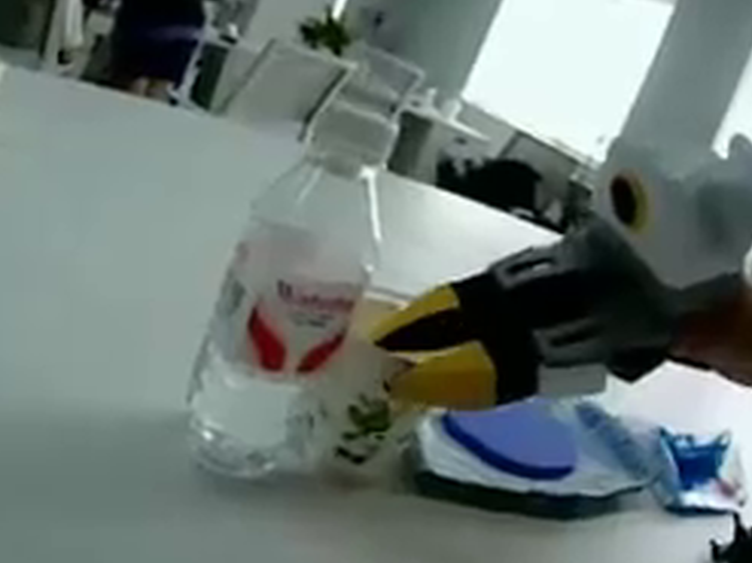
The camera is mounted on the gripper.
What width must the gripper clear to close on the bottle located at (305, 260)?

It's about 55 mm across.

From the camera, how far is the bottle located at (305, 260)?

I'd estimate 255 mm.

